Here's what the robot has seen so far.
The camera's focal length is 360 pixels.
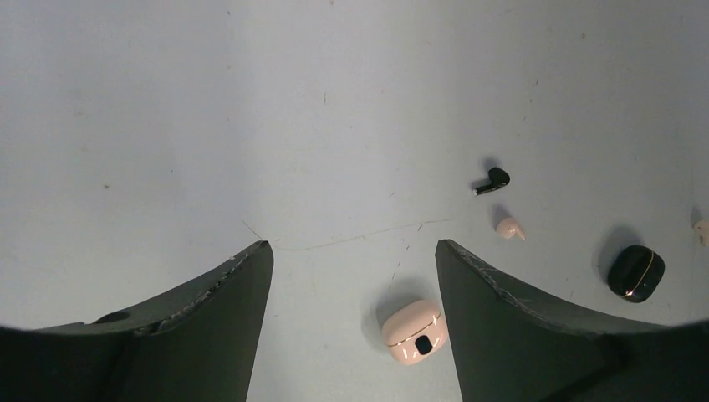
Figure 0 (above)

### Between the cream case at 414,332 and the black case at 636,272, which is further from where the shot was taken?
black case

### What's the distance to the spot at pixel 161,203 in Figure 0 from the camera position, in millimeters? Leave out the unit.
250

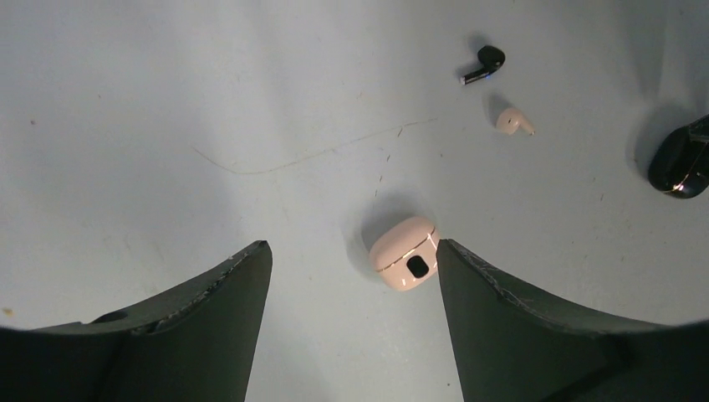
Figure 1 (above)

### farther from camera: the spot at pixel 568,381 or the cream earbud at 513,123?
cream earbud at 513,123

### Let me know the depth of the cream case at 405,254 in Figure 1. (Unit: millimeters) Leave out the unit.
248

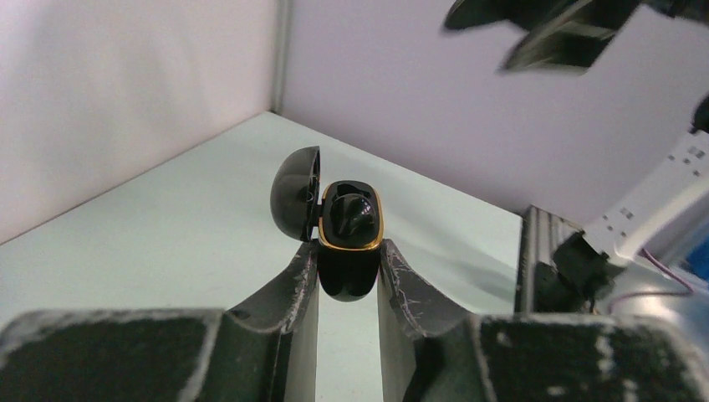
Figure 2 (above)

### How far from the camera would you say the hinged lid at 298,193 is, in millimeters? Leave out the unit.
116

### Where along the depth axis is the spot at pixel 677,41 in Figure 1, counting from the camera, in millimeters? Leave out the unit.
263

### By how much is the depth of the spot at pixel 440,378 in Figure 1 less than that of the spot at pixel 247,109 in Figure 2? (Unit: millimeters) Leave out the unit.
602

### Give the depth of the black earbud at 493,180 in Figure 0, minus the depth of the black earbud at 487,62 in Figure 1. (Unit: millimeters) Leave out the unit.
59

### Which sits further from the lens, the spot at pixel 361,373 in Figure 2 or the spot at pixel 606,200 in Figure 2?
spot at pixel 606,200 in Figure 2

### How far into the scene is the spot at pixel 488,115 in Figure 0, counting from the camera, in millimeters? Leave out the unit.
295

